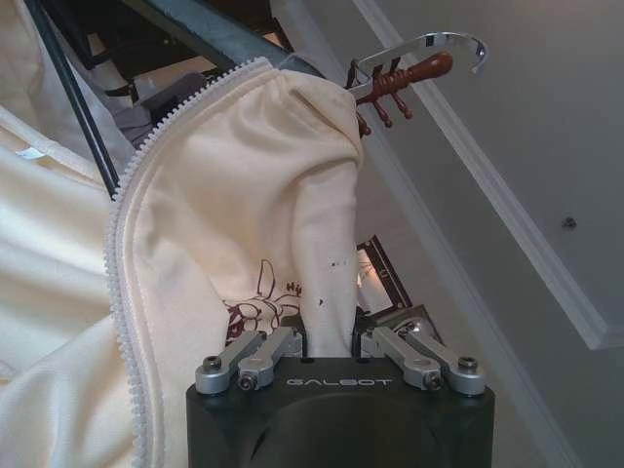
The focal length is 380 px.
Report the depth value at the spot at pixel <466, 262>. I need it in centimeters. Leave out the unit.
345.8
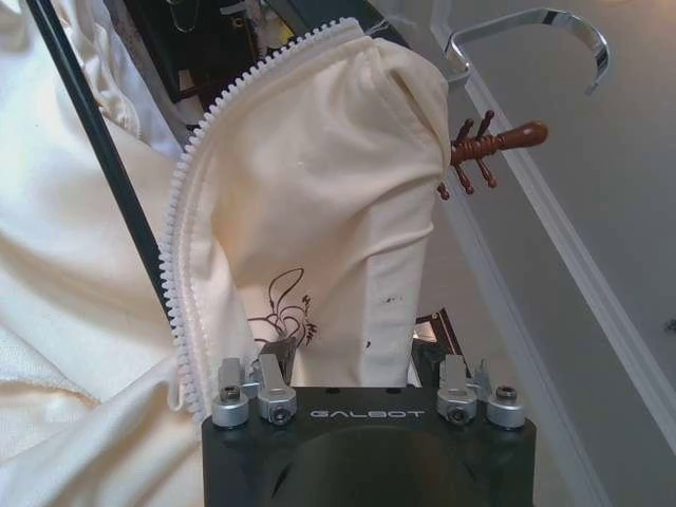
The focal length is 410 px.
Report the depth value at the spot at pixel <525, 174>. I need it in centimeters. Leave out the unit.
306.5
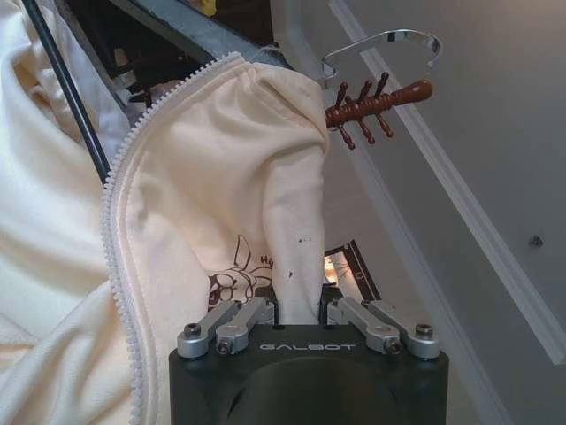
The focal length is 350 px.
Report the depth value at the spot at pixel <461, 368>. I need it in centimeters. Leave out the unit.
314.7
